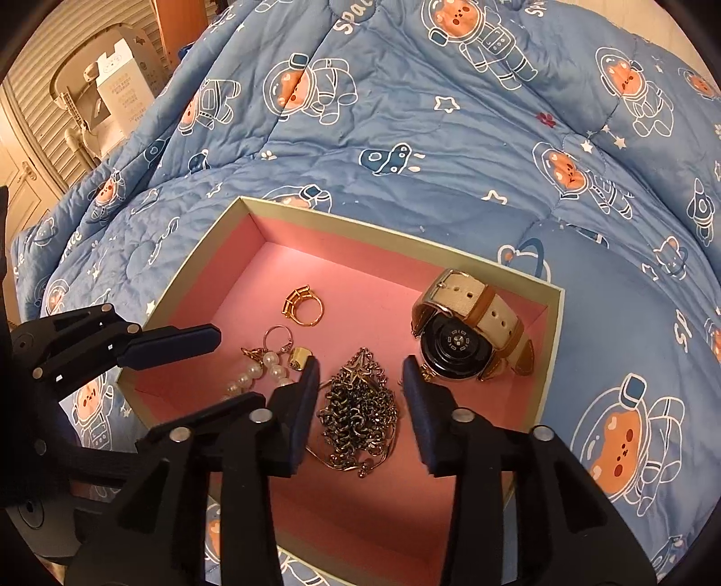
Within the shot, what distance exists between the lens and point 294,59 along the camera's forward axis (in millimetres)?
212

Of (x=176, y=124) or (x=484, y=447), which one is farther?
(x=176, y=124)

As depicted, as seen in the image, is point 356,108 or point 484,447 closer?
point 484,447

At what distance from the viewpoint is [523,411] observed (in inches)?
3.72

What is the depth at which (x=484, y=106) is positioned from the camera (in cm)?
21.6

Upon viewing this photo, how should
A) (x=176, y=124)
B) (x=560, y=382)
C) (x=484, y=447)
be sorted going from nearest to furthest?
(x=484, y=447) → (x=560, y=382) → (x=176, y=124)

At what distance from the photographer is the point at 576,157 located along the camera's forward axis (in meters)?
0.191

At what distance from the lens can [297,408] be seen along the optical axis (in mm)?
82

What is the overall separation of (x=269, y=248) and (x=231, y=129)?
0.621 ft

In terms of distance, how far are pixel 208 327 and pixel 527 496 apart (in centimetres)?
15.2

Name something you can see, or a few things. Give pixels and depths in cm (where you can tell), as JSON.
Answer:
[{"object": "white carton", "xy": [122, 90]}, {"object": "cream strap", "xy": [495, 322], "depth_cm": 9.3}, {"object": "pearl bracelet", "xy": [253, 377]}, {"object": "gold ring", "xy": [304, 304]}, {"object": "pink-lined box", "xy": [253, 212], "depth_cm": 17.4}]

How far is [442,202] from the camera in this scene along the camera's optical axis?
0.637 ft

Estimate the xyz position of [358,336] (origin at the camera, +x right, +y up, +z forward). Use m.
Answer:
(-0.001, -0.026, 0.157)

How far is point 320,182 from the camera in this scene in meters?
0.234

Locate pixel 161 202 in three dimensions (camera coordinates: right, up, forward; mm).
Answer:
(-258, 116, 280)

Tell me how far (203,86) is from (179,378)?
322 millimetres

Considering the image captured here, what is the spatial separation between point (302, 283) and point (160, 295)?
137 mm

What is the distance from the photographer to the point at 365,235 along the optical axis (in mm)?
142
